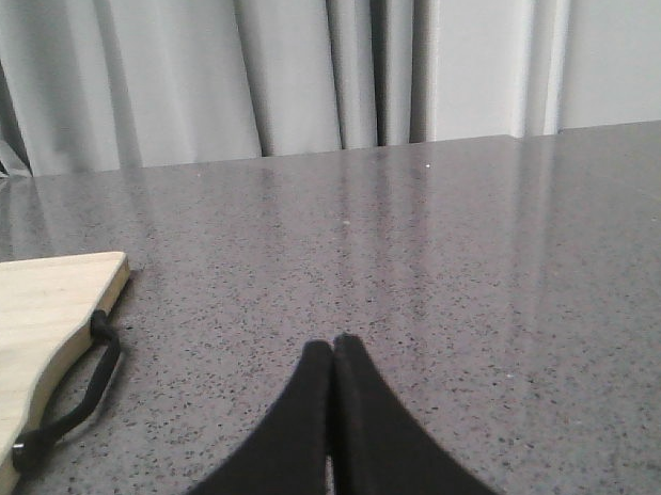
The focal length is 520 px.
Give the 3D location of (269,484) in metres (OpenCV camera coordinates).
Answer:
(-0.007, 0.029, 0.065)

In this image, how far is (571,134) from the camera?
71.2cm

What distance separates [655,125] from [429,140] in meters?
0.32

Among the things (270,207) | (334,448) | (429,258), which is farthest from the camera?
(270,207)

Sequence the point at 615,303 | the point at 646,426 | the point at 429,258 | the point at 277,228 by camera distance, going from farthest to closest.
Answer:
the point at 277,228 > the point at 429,258 > the point at 615,303 > the point at 646,426

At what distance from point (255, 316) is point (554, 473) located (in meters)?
0.18

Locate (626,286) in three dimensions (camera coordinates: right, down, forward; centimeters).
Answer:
(18.7, 2.5, 33.1)

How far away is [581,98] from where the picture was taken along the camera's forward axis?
729mm

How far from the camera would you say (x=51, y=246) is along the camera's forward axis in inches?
17.86

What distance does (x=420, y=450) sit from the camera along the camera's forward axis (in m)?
0.07

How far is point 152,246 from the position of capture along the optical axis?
0.44m

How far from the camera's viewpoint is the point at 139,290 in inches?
14.46

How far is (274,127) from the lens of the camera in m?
0.70

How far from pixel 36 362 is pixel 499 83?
64.5 cm

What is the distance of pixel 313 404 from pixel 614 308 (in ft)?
0.92

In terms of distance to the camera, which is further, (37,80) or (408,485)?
(37,80)

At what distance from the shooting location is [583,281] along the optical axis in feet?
1.12

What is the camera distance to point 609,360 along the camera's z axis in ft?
0.87

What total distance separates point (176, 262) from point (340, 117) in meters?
0.38

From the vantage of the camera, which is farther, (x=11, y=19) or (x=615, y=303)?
(x=11, y=19)

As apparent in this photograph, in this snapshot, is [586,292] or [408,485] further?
[586,292]

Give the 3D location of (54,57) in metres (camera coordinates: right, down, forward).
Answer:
(-0.334, -0.232, 0.640)

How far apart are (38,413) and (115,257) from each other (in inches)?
5.84
